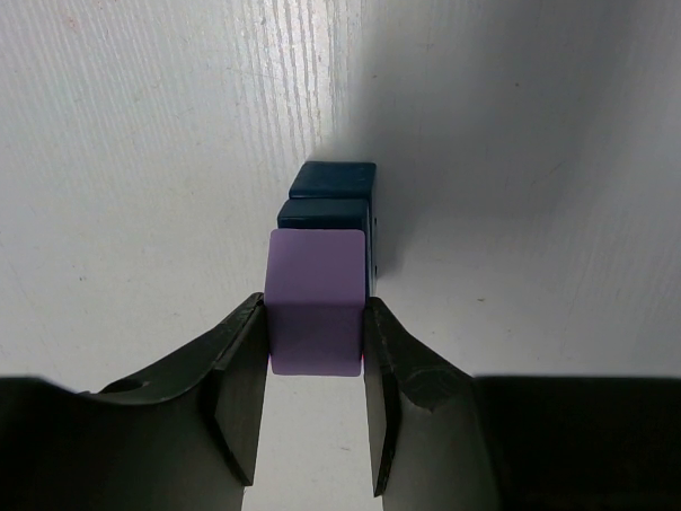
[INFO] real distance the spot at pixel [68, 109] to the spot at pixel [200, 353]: 5.9 inches
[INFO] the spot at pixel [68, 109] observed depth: 7.2 inches
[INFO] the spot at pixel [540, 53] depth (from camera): 5.9 inches
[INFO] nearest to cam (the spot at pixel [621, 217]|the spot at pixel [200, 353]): the spot at pixel [200, 353]
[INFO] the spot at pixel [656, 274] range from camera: 7.5 inches
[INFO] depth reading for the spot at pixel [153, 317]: 9.6 inches
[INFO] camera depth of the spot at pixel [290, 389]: 10.3 inches
